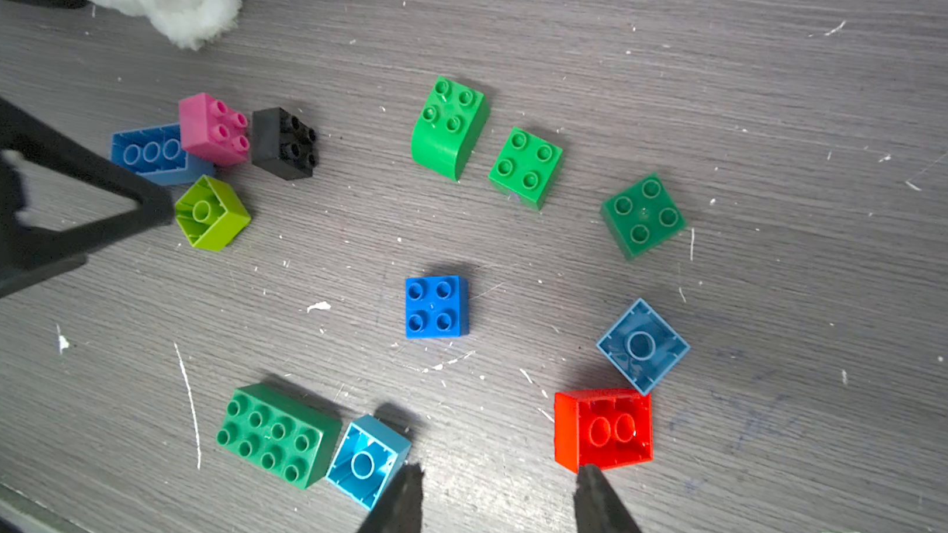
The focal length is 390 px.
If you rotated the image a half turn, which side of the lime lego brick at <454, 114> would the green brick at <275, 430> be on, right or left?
right
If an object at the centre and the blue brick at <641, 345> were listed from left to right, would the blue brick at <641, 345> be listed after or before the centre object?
after
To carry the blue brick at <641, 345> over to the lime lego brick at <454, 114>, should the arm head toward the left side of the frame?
yes
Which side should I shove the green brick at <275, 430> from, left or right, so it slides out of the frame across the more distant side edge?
left
